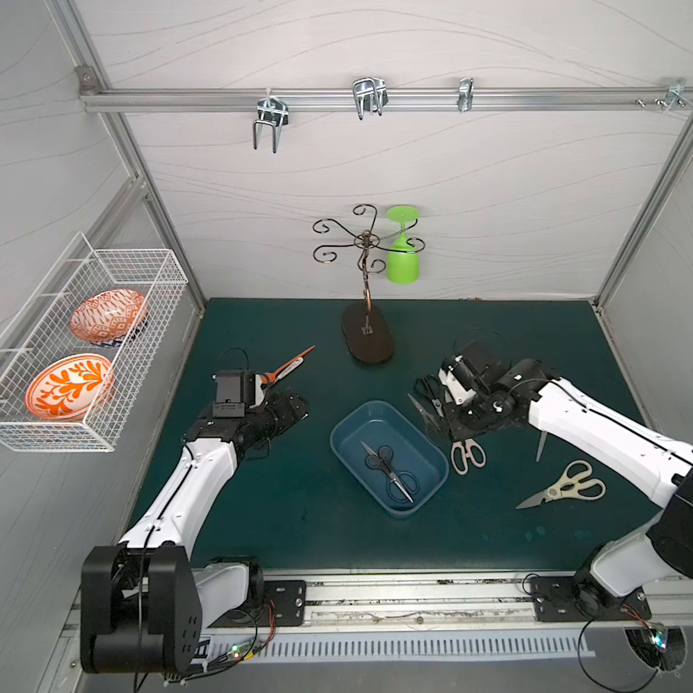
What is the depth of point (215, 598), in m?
0.55
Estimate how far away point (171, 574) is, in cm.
40.2
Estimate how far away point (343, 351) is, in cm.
112.3
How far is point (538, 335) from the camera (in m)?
1.15
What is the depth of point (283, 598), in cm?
75.5
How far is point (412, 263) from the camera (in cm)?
102.5
